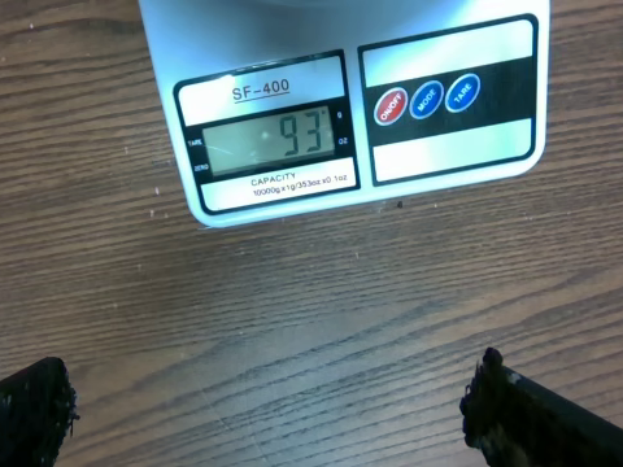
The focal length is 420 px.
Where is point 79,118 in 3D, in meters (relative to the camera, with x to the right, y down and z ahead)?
(-0.105, -0.052, 0.182)

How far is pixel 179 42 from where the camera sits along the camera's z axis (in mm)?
158

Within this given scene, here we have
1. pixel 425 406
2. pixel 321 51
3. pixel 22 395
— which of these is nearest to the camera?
pixel 22 395

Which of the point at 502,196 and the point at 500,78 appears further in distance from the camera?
the point at 502,196

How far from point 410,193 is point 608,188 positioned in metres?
0.096

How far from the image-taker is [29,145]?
183 mm

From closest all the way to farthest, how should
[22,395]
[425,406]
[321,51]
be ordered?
[22,395]
[321,51]
[425,406]

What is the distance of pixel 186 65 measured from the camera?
16.0 cm

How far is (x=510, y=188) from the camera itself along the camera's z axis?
202 mm

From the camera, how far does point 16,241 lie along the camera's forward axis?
0.192m

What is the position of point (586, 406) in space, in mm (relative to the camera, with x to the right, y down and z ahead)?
(143, 90, 229)

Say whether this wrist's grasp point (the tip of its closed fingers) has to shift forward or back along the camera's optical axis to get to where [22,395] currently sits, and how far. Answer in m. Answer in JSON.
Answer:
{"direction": "back", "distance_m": 0.020}

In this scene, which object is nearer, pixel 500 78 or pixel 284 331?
pixel 500 78

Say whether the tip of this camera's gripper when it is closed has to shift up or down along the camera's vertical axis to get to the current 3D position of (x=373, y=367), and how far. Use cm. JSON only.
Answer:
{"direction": "down", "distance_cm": 3.4}

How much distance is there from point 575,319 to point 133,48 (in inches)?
9.67

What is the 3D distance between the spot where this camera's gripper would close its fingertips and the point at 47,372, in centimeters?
4.8

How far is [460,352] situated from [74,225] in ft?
0.656

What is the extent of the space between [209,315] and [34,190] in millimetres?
102

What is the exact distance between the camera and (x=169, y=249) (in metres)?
0.198

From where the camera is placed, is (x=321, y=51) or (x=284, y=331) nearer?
(x=321, y=51)

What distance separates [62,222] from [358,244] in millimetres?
141

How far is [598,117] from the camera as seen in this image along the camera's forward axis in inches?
7.77

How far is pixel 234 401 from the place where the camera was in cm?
21.7

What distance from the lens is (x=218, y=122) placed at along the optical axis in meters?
0.168

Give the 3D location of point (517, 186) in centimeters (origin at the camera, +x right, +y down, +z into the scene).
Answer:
(9.4, -2.2, 20.2)

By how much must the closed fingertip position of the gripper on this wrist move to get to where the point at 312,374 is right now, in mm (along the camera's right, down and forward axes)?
(8, 38, 121)

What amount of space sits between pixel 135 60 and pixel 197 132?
0.156 ft
